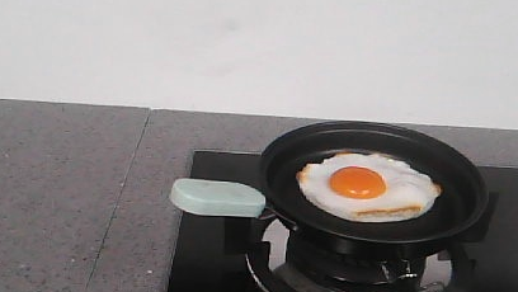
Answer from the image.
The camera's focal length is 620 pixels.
how far away is the pale green handle at pixel (202, 197) from the camera in this shot
=> Looks like 0.370 m.
In the real world, how long is the pale green handle at pixel (202, 197)?
=> That's around 0.061 m.
Estimate how far from the lens the fried egg at pixel (354, 187) is.
=> 0.458 m.
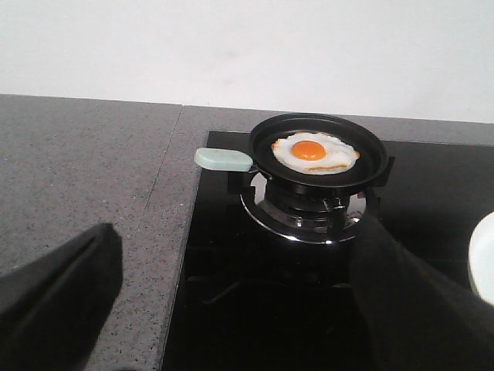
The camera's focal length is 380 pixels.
how far away is the fried egg at pixel (318, 154) from the camera in this shot
=> Looks like 0.457 m.
Estimate how far from the lens the pale green handle at pixel (211, 158) is.
=> 0.367 m.
